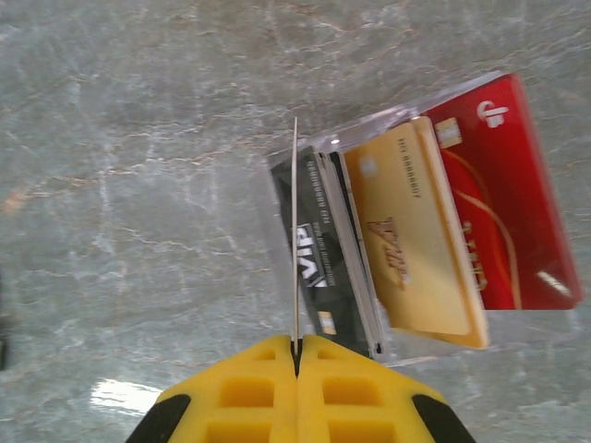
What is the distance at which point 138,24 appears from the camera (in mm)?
216

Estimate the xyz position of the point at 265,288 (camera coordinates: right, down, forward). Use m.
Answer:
(-0.019, 0.040, 0.208)

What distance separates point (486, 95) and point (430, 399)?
11.5 centimetres

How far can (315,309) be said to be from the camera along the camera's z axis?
17.2cm

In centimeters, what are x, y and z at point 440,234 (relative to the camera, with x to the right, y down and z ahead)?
(5.3, 0.6, 13.6)

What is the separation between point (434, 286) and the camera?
14.1cm

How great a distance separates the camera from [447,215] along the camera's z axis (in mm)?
135

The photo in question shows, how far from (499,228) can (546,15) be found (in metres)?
0.136

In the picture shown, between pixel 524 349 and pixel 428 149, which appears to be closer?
pixel 428 149

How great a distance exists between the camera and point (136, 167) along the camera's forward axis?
0.216 meters

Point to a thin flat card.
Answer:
[294,232]

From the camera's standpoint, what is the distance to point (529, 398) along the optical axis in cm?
19.2

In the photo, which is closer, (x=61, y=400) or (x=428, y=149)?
(x=428, y=149)

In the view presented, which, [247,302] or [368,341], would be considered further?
[247,302]

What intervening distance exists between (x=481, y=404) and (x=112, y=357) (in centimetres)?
21.5

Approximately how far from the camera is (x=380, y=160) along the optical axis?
152 millimetres

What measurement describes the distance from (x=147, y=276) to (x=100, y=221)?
1.76 inches

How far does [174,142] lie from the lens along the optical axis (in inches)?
8.41
